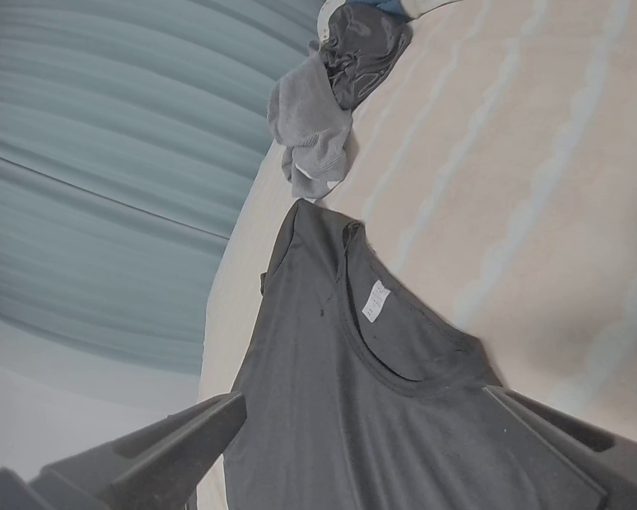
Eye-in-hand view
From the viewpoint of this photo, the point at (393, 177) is 24.5cm away.
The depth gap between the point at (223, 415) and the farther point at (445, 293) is 7.8cm.
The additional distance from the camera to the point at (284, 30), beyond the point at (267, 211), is 43.5cm.
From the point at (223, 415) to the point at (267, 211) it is 64.7cm.
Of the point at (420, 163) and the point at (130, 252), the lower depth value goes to the point at (420, 163).
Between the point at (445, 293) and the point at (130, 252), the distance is 186.2cm.
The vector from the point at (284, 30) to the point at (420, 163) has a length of 146.2cm.
